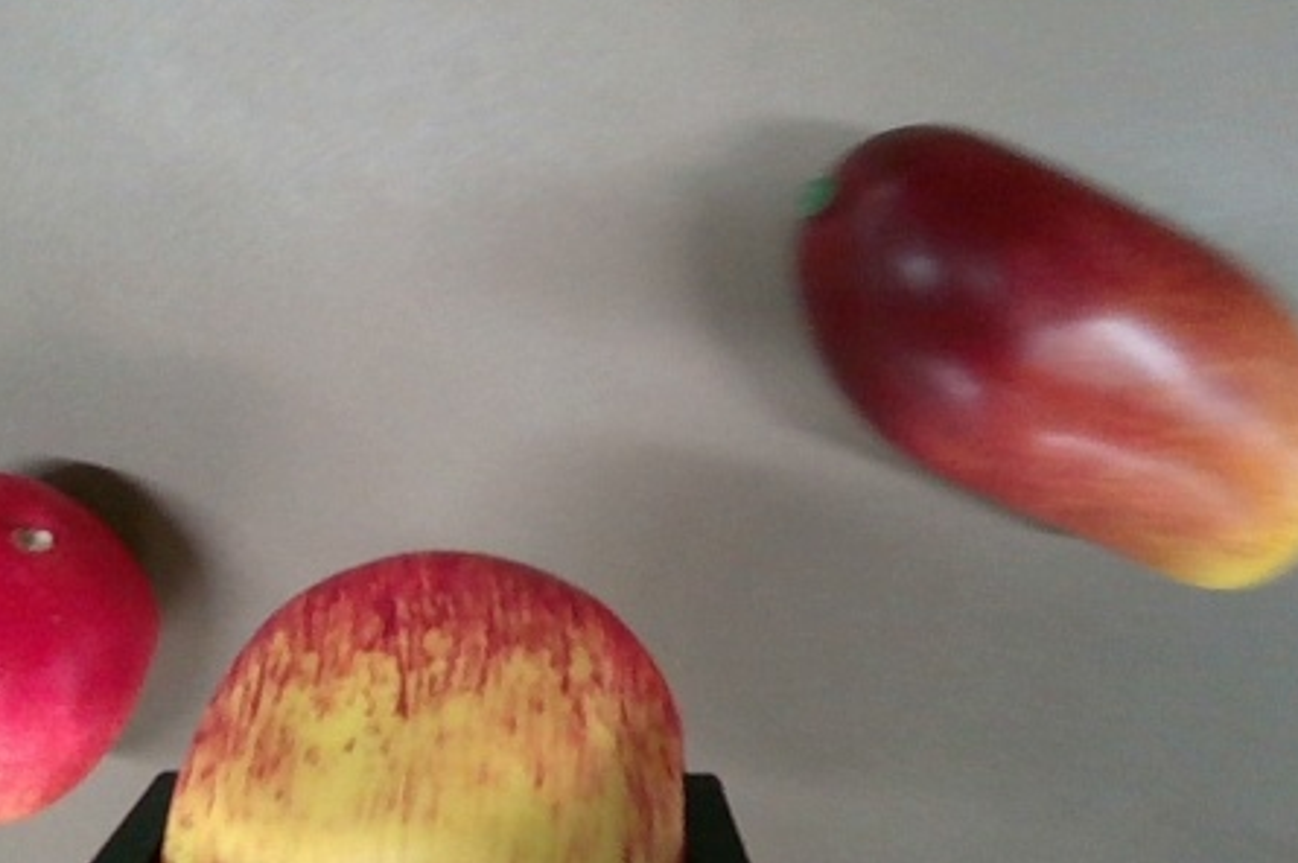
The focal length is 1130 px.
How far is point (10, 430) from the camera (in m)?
0.29
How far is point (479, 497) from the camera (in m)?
0.28
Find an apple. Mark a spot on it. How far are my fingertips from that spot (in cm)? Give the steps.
Where the fingertips would meet: pixel (434, 862), depth ≈ 16.4 cm
Apple: pixel (421, 858), depth ≈ 11.7 cm
Ahead = object depth - fingertip depth = 11.7 - 16.4 = -4.7 cm
Right of the fingertips ≈ 0.2 cm
Down from the fingertips ≈ -1.8 cm
Total distance = √(ahead² + right² + down²) = √((-4.7)² + 0.2² + (-1.8)²) = 5.0 cm
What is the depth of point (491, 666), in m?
0.13
